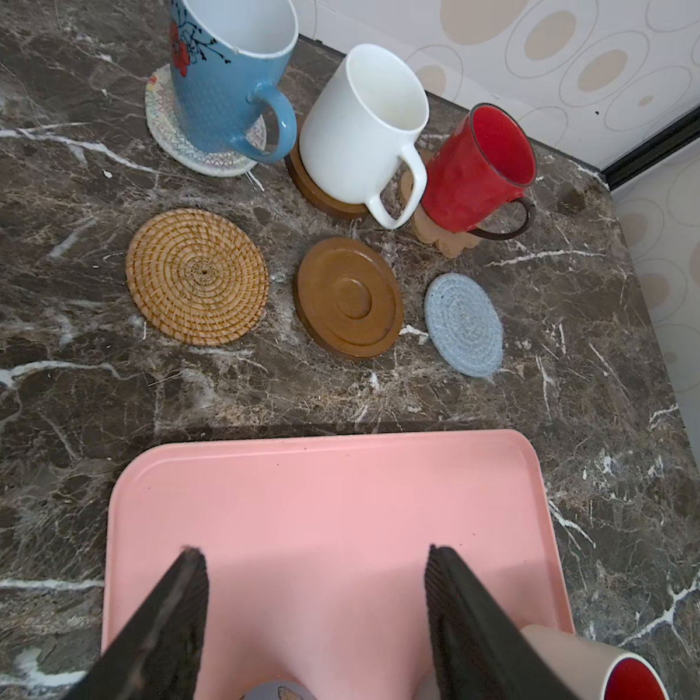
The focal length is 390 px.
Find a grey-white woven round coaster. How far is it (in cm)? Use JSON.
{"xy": [462, 319], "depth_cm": 41.2}
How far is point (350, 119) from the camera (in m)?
0.309
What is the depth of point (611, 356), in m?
0.525
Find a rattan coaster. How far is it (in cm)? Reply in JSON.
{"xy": [198, 280], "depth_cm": 30.1}
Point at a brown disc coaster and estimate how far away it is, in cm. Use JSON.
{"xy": [346, 285], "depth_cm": 36.0}
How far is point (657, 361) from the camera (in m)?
0.574
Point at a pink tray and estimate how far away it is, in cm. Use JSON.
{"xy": [315, 521], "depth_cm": 29.0}
